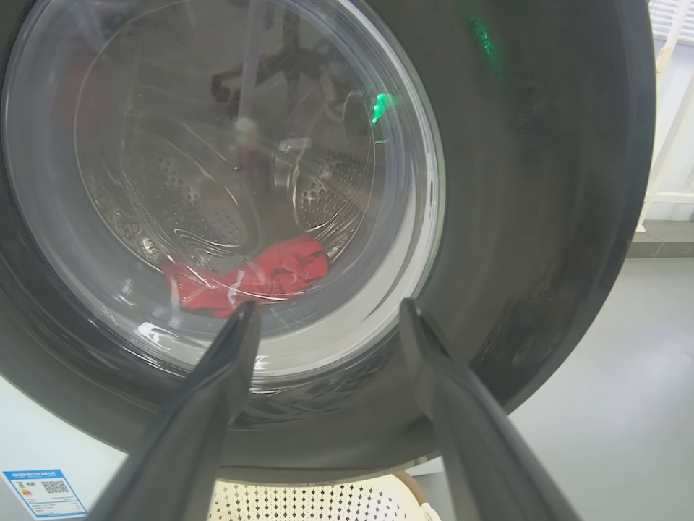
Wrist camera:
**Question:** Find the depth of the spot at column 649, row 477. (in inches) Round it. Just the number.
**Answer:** 22

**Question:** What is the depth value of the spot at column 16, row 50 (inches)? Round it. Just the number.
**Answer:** 8

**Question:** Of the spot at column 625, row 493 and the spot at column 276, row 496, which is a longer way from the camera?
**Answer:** spot at column 625, row 493

